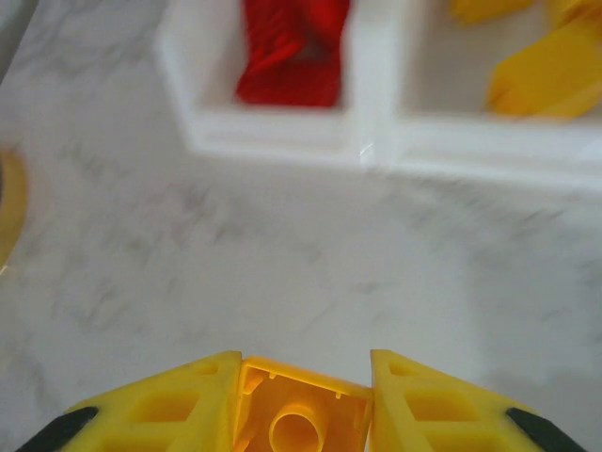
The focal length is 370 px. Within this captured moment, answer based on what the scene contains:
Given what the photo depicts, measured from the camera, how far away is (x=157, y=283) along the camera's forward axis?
26.0cm

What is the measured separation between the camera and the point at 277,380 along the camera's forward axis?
3.56 inches

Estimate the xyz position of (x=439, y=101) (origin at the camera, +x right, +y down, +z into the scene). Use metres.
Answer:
(0.080, -0.074, 0.212)

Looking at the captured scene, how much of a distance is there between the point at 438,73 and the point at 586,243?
4.70 inches

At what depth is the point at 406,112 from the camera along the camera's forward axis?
0.574 ft

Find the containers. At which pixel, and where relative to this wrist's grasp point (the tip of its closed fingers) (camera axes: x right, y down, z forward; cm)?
(376,140), offset (3.6, -7.9, 8.7)

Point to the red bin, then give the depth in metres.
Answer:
(183,65), 0.210 metres

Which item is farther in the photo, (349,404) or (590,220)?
(590,220)

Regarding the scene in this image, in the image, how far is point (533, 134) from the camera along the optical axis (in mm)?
152

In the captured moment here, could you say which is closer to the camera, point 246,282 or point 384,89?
point 384,89

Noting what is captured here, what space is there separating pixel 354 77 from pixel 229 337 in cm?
16.5

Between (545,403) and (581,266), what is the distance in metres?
0.066

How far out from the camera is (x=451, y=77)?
0.698 feet

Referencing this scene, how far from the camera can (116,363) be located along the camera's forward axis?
0.844 feet

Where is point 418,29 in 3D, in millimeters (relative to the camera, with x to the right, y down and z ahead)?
(59, -101, 186)

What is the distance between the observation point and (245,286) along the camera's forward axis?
9.25 inches

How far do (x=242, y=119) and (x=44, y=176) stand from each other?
0.238 metres

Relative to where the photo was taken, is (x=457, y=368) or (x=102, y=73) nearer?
(x=457, y=368)

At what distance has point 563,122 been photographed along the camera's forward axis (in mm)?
149
